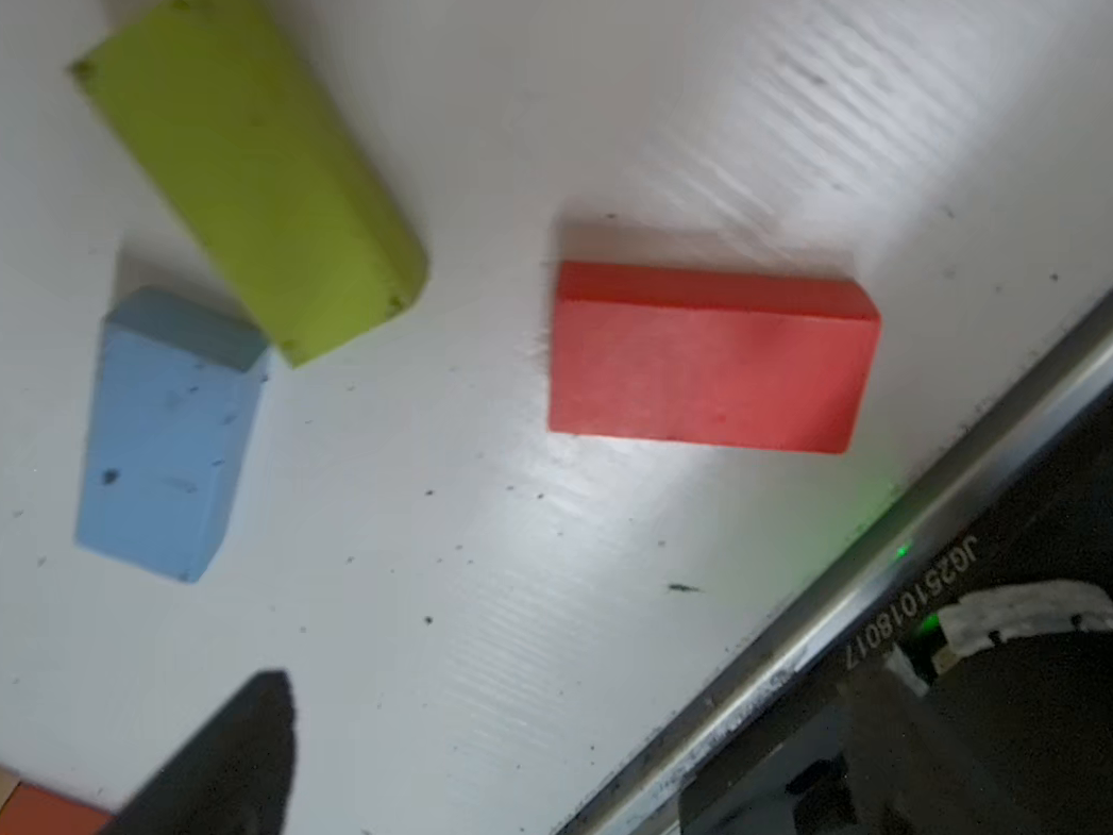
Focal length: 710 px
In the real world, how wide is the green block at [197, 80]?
approximately 33 mm
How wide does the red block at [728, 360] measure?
approximately 32 mm
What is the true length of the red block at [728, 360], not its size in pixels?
approximately 62 mm
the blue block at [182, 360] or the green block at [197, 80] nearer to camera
the green block
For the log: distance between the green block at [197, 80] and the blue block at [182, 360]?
approximately 53 mm
